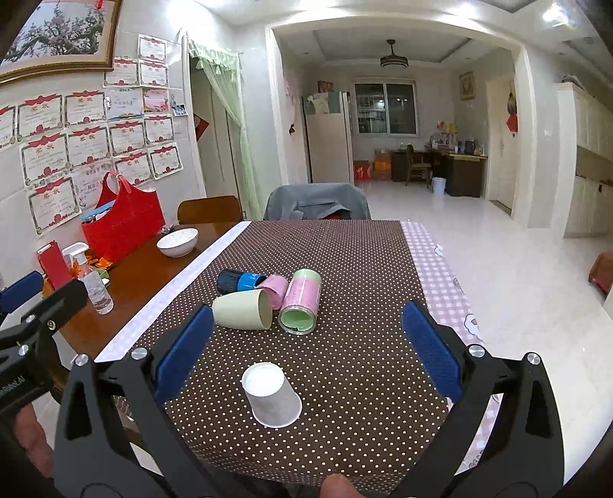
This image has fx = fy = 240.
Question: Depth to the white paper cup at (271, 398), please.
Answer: 22.6 cm

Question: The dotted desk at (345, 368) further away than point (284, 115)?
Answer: no

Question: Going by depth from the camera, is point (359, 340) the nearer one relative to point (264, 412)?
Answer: no

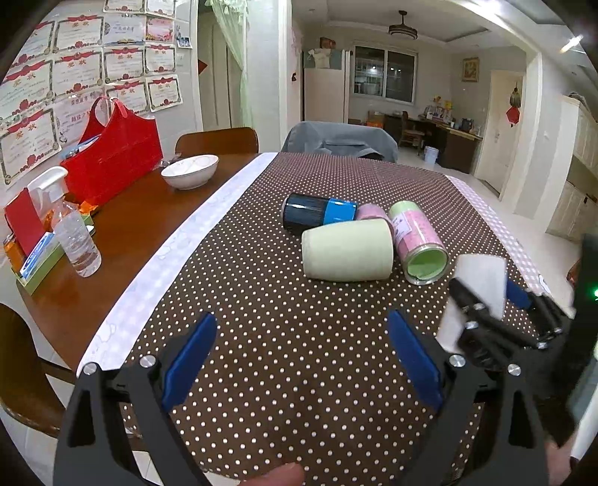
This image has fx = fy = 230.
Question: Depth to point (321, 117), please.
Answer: 336.9 cm

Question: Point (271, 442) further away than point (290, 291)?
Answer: no

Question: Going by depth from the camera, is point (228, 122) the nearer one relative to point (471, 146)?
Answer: yes

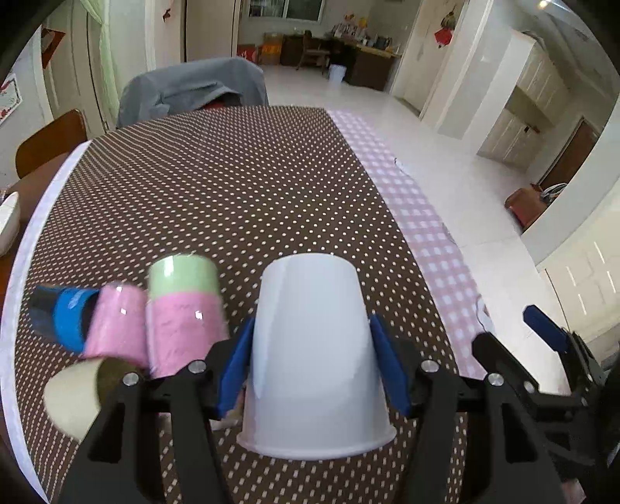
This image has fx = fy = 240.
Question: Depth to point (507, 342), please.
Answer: 107.9 cm

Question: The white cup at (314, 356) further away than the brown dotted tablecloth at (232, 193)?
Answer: no

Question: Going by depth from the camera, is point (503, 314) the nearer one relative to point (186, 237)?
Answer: no

